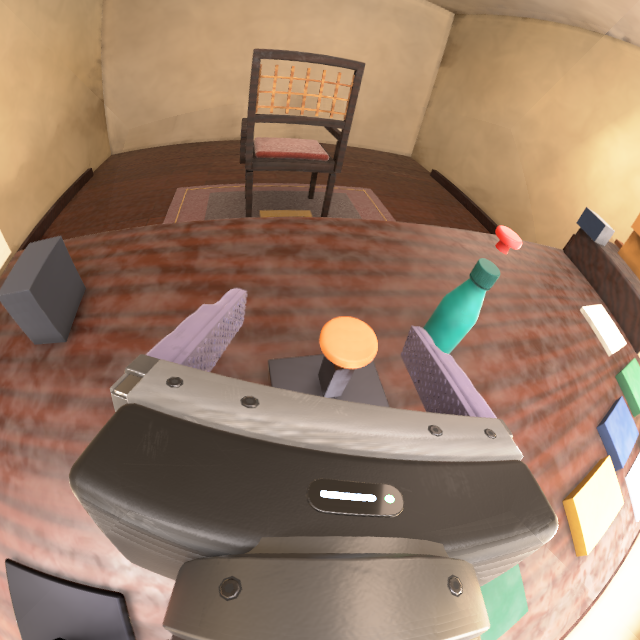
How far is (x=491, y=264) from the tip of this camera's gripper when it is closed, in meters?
0.255

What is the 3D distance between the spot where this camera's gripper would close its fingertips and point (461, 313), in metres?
0.238

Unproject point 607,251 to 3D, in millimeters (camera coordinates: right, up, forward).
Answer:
(1203, 287, 714)

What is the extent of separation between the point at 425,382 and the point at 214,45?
4165mm

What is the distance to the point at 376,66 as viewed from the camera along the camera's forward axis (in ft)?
8.931

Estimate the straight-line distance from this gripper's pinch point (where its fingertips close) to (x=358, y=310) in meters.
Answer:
0.274

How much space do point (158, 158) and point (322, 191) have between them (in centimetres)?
218.2

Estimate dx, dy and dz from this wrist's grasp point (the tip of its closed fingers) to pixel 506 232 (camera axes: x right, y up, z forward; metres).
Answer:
(0.206, 0.102, 0.074)

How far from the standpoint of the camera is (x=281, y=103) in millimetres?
3002

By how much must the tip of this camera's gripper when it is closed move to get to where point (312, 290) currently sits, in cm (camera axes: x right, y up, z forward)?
(-1.7, 5.2, 27.9)

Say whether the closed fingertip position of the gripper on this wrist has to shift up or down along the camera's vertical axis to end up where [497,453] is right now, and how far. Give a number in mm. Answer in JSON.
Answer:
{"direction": "down", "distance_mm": 35}

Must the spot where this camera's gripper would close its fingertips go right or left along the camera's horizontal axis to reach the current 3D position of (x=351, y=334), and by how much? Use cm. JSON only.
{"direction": "right", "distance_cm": 2.2}

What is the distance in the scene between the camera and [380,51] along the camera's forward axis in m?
2.533

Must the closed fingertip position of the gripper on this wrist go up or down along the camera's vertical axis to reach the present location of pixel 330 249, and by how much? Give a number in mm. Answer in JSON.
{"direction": "up", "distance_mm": 142}

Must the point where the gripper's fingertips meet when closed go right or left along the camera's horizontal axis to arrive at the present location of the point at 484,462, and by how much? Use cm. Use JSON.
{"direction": "right", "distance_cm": 3.8}

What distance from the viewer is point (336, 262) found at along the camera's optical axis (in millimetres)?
522

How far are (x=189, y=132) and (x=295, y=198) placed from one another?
233.5cm

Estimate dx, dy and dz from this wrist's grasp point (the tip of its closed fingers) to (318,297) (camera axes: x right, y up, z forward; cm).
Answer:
(-0.7, 3.9, 27.1)

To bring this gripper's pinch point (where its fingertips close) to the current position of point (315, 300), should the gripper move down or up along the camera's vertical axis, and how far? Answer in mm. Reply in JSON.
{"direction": "up", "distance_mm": 34}

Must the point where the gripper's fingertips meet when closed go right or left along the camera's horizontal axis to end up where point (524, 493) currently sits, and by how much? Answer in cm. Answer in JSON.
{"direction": "right", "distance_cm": 4.6}
